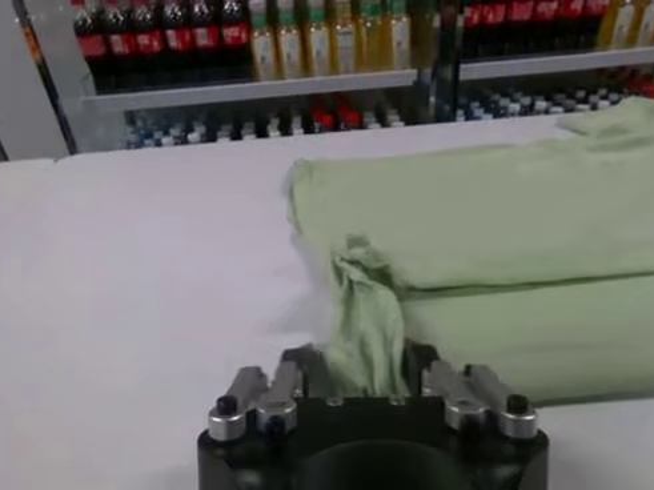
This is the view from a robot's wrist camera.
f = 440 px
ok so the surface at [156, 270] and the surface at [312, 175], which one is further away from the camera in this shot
The surface at [312, 175].
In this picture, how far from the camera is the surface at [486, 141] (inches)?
20.1 in.
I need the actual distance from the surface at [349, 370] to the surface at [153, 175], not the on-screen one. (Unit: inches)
13.6 in.
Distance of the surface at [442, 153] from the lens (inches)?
18.8 in.
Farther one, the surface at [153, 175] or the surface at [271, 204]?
The surface at [153, 175].
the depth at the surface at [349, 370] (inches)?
9.5 in.
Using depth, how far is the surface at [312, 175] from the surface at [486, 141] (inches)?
8.5 in.
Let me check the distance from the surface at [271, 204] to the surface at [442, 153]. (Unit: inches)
7.9 in.
